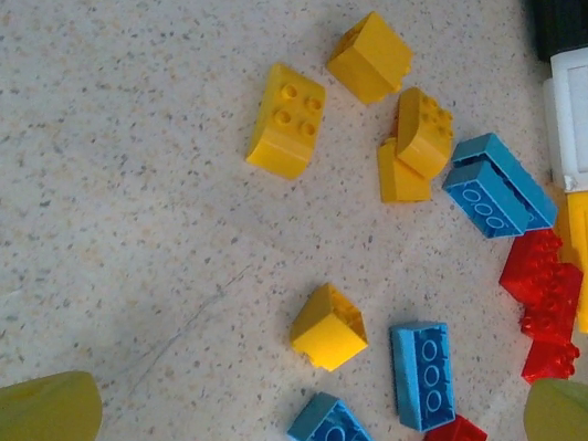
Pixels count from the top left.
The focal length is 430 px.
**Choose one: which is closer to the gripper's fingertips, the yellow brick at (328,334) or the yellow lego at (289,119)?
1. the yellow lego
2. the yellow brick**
2

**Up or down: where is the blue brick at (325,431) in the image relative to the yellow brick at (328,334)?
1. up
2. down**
2

